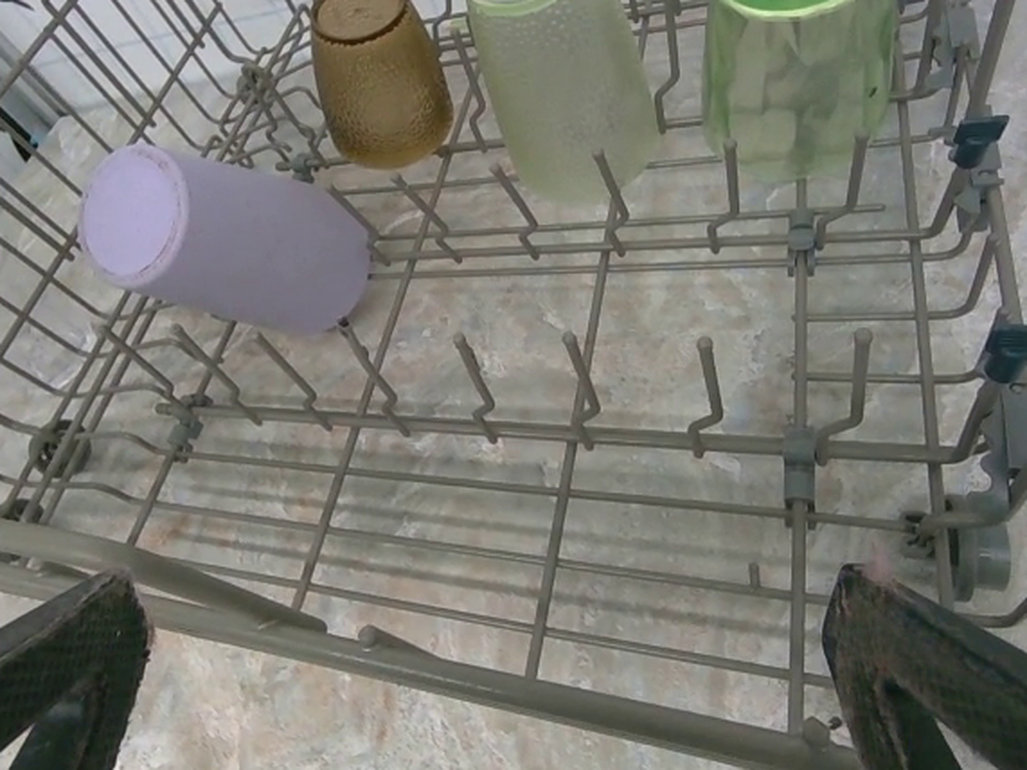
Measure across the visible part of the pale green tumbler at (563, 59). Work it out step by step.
True span ≈ 6.7 cm
Opposite edges: (487, 85), (632, 36)
Span in pixels = √((632 - 487)² + (85 - 36)²) = 153 px
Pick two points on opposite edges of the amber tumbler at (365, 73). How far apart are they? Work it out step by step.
True span ≈ 6.4 cm
Opposite edges: (318, 88), (435, 53)
Span in pixels = √((435 - 318)² + (88 - 53)²) = 122 px
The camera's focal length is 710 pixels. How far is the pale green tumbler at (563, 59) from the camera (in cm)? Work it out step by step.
Depth = focal length × true span / span in pixels = 710 × 6.7 / 153 = 31.1 cm
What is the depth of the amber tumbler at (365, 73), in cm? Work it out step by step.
Depth = focal length × true span / span in pixels = 710 × 6.4 / 122 = 37.2 cm
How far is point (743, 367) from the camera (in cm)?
32.8
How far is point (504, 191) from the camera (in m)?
0.446
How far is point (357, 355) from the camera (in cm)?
40.6
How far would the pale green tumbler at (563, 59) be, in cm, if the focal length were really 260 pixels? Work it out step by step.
Depth = focal length × true span / span in pixels = 260 × 6.7 / 153 = 11.4 cm
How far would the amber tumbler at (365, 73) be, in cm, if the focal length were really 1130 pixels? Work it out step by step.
Depth = focal length × true span / span in pixels = 1130 × 6.4 / 122 = 59.3 cm
